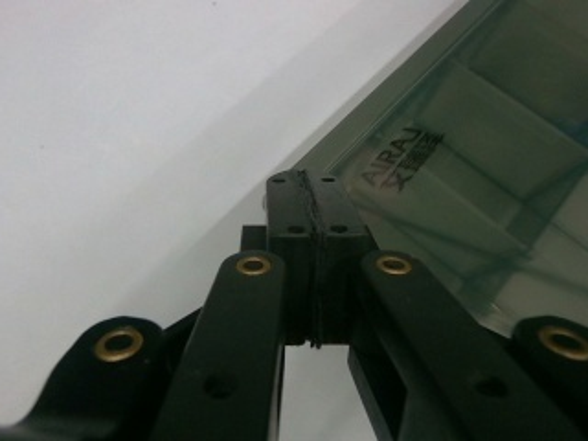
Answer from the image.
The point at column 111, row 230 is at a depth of 17 cm.
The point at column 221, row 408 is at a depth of 5 cm.
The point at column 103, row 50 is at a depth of 20 cm.
